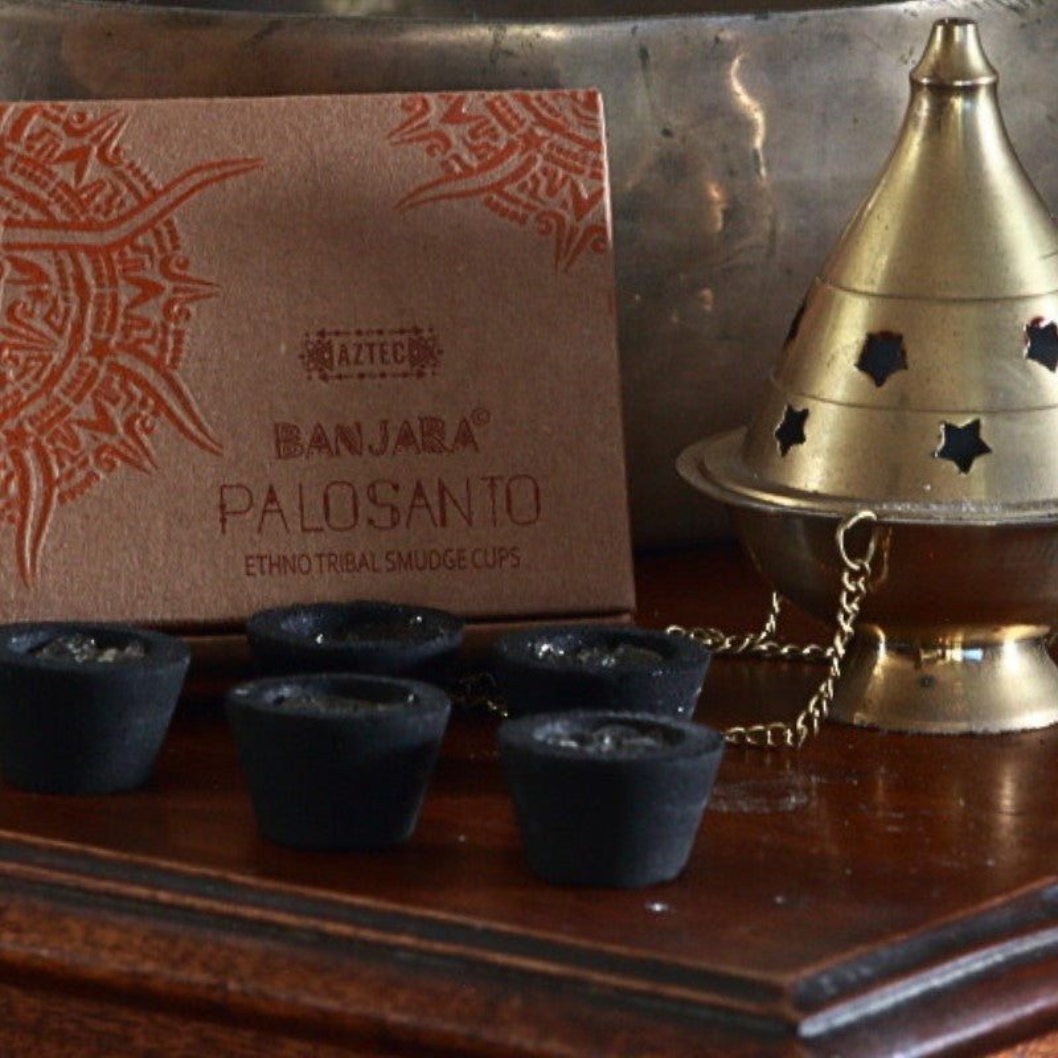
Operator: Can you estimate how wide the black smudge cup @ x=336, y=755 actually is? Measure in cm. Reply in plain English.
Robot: The black smudge cup @ x=336, y=755 is roughly 3 cm across.
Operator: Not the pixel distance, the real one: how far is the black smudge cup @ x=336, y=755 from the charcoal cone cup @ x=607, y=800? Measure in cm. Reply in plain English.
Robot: Going straight from the black smudge cup @ x=336, y=755 to the charcoal cone cup @ x=607, y=800 covers 4 cm.
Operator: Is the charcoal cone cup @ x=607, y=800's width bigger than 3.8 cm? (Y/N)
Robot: N.
